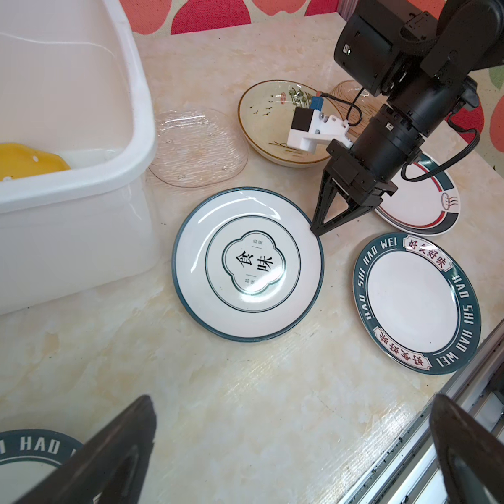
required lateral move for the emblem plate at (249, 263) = left
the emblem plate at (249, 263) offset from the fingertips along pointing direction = 25.3 centimetres
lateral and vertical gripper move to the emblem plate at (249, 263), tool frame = left 5.2 centimetres / down 9.3 centimetres
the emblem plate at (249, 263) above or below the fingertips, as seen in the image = above
